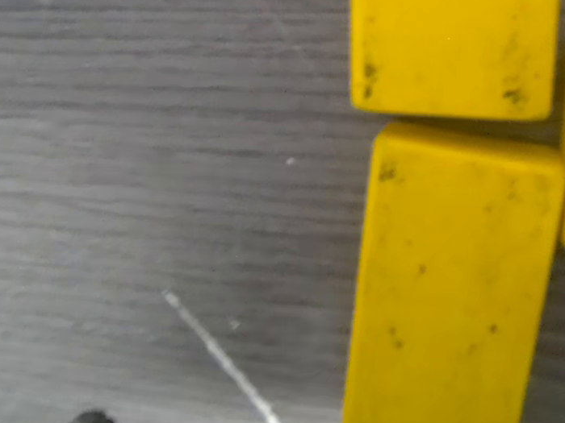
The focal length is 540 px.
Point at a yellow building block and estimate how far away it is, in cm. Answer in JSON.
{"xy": [462, 218], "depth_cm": 8.0}
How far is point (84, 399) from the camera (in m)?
0.12
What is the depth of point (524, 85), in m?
0.07
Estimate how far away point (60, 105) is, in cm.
10.7
